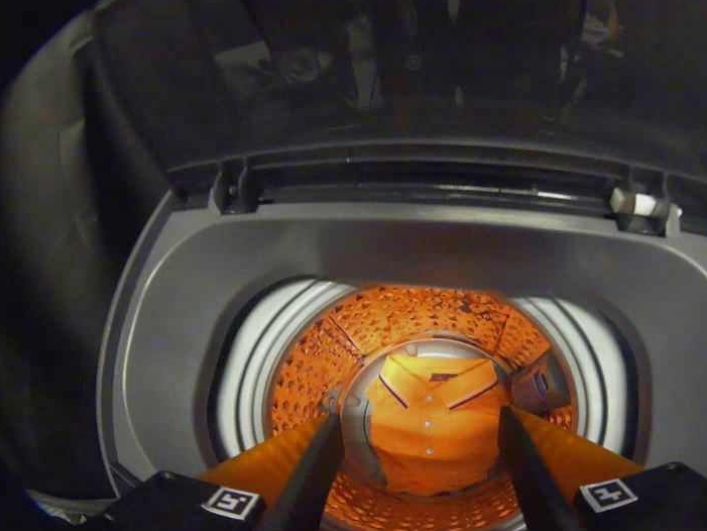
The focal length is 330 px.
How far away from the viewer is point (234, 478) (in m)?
0.09

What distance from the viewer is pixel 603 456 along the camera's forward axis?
0.07 m

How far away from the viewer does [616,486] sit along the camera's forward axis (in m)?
0.05

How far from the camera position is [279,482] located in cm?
8.6

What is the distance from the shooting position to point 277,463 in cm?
9.9

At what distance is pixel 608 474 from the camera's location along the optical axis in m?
0.06

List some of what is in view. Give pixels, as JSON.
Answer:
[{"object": "perforated drum", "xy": [309, 368]}, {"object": "lid", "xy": [450, 45]}, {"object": "orange shirt", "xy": [429, 419]}, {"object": "washing machine", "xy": [167, 338]}]
